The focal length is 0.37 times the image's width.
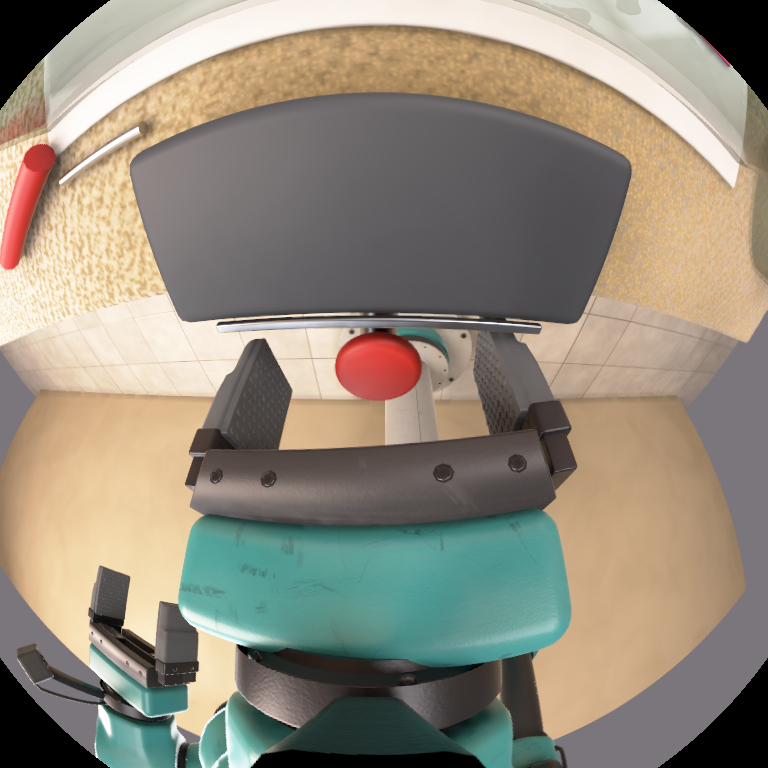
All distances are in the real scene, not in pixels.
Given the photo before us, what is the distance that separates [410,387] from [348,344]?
1.28 inches

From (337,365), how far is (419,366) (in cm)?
3.2

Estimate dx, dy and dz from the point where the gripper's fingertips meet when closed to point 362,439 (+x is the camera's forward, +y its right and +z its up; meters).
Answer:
(1.124, -0.092, -0.262)

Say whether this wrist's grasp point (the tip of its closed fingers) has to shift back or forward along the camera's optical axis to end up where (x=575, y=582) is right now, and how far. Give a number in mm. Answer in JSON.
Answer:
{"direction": "forward", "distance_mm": 635}

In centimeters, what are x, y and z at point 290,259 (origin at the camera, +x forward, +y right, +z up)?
(7.5, -2.7, 3.6)

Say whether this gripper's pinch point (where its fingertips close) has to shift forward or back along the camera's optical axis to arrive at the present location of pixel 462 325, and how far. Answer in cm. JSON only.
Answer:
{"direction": "back", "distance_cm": 3.9}

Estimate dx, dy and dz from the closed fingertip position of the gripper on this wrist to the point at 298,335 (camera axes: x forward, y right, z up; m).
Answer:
(0.974, -0.342, 0.183)

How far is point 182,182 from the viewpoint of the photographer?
0.169 feet

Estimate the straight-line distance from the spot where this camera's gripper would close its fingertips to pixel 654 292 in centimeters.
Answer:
20.8

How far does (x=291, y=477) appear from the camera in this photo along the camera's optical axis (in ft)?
0.21

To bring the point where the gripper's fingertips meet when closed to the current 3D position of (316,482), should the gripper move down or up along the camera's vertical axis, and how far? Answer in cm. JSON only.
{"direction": "down", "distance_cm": 3.7}

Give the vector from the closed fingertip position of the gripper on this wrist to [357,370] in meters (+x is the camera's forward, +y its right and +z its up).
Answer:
(-0.019, -0.006, -0.008)

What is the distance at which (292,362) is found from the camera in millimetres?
1217

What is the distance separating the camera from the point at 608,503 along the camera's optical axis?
0.98m

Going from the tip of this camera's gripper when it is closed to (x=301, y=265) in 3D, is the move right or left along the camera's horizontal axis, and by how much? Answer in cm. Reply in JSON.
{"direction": "left", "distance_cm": 2.0}

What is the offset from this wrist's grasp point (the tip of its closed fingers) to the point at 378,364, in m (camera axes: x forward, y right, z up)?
(-0.021, 0.002, -0.006)

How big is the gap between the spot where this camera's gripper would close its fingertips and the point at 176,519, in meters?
1.36

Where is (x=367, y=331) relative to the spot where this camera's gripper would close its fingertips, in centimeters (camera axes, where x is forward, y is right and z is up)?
(-1.9, -0.2, 0.7)

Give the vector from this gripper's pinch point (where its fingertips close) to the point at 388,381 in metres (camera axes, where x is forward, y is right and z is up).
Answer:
(-0.014, 0.006, -0.013)

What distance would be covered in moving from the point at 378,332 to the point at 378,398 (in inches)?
1.28
